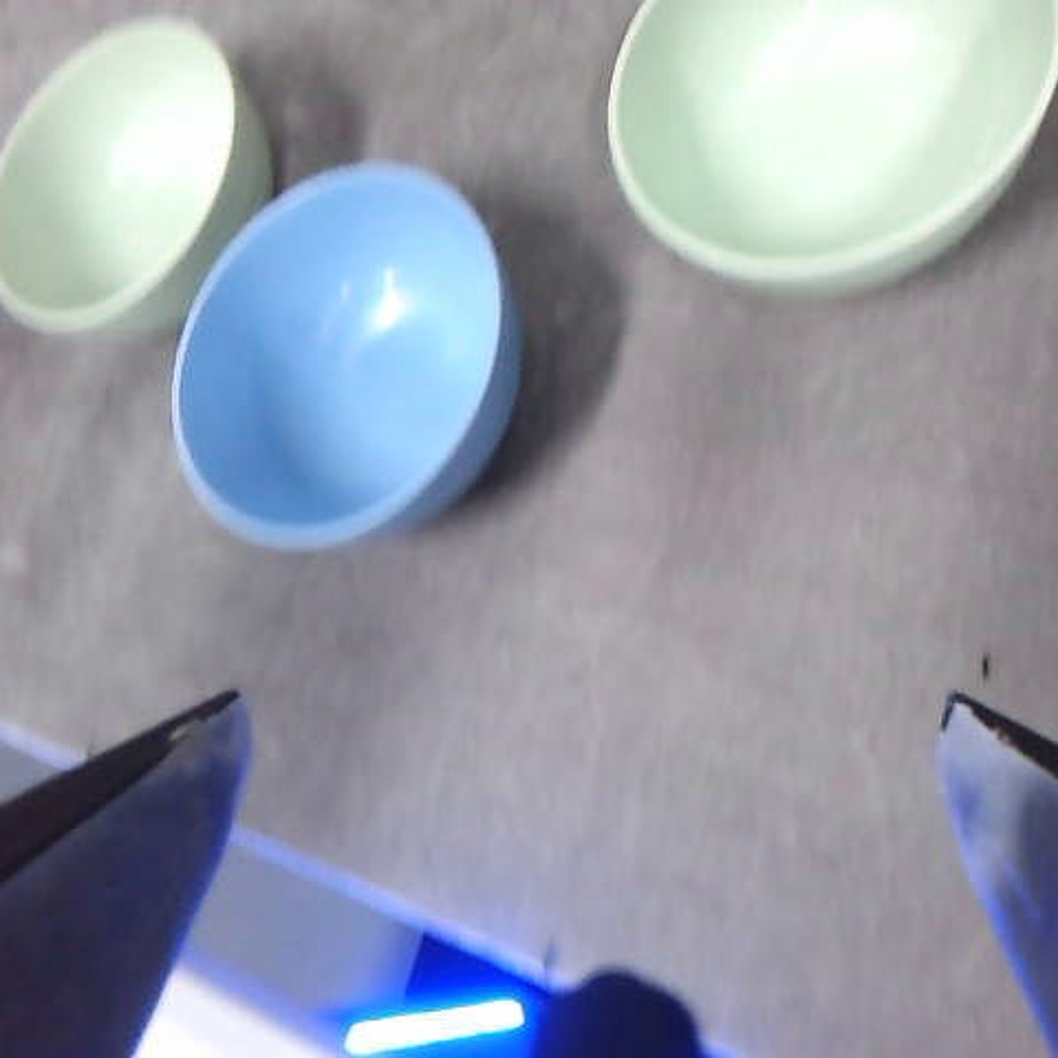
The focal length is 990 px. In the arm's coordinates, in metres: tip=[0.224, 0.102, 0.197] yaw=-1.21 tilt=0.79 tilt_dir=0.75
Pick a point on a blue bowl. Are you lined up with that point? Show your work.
Blue bowl: at (344, 347)
Spot straight below the gripper: (815, 812)
Offset right in the picture ≈ -0.178 m
Offset up in the picture ≈ 0.186 m
Picture right, in the arm's axes = (cos(yaw), sin(yaw)) = (cos(-1.21), sin(-1.21)) = (0.353, -0.936)
Picture up, in the arm's axes = (-sin(yaw), cos(yaw)) = (0.936, 0.353)
Move = offset right × picture right + offset up × picture up = -0.178 × (0.353, -0.936) + 0.186 × (0.936, 0.353) = (0.111, 0.232) m
Goal = tip + move = (0.224, 0.102) + (0.111, 0.232) = (0.335, 0.334) m
Distance to move = √(0.111² + 0.232²) = 0.257 m
Lined up (within 0.02 m)? 0.257 ≥ 0.02, so no
